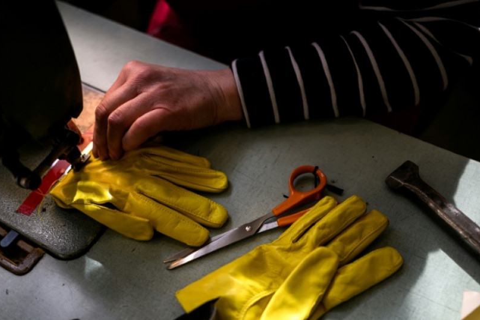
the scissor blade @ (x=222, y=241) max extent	0.12m
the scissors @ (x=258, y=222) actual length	0.19m
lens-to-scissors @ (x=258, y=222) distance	0.54m
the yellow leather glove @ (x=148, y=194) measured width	0.10m
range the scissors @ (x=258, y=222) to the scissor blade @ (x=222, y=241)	0.04m
